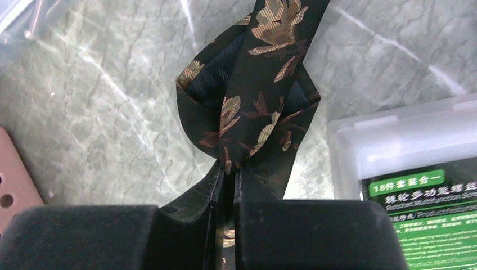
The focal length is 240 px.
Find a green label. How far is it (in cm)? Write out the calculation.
Location: (430, 178)
Edge pixels: (369, 190), (444, 175)
Apparent size = √((444 - 369)² + (190 - 175)²) = 76 px
True size ≈ 3.1 cm
Depth = focal length · true size / apparent size = 240 · 3.1 / 76 = 9.8 cm
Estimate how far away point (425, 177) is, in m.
0.10
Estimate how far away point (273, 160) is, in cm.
13.0
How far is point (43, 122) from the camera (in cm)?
15.6
